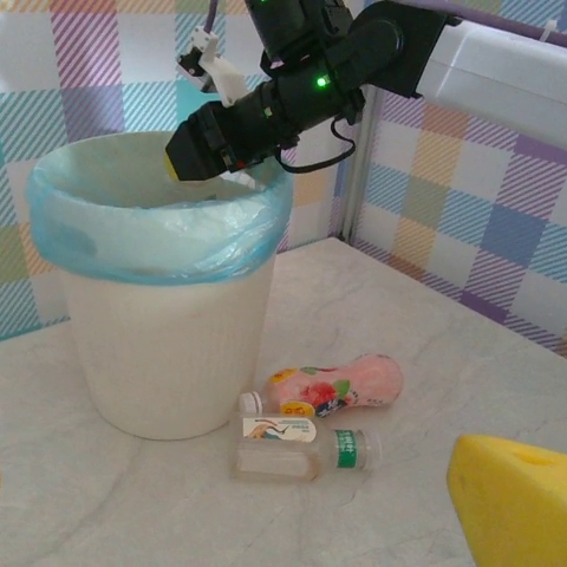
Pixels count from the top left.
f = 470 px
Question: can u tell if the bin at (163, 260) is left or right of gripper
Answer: Left

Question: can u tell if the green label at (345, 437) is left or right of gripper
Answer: Right

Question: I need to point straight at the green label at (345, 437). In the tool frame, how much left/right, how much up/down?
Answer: Right: 135 millimeters, then down: 289 millimeters

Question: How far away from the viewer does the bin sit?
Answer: 385 millimeters

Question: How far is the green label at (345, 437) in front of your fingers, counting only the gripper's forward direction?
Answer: 303 millimeters

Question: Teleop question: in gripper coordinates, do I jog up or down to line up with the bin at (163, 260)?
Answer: Down

